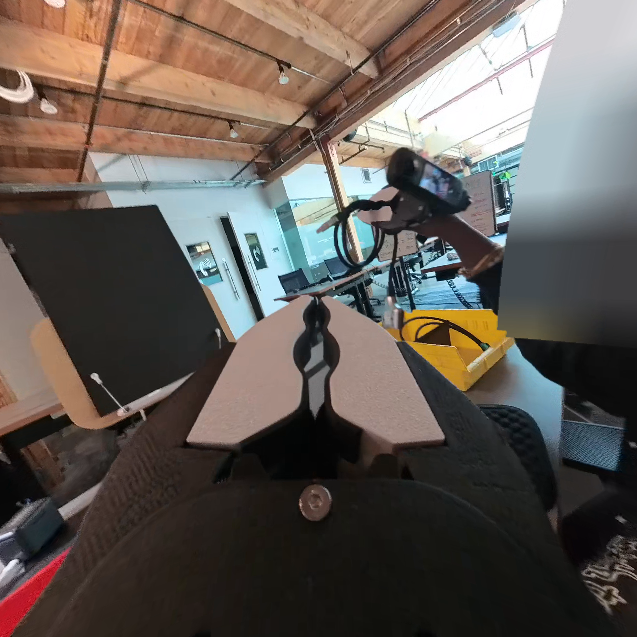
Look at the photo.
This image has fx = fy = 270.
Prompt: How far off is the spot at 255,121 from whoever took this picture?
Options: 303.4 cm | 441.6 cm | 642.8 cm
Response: 441.6 cm

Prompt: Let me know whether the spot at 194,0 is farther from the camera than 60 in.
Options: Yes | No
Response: Yes

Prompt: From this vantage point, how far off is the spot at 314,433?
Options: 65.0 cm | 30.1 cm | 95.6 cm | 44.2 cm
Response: 44.2 cm

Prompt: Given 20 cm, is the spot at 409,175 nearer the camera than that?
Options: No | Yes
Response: No

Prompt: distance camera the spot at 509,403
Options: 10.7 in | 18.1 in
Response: 18.1 in

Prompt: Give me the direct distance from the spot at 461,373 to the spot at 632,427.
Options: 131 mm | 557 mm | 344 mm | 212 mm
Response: 212 mm

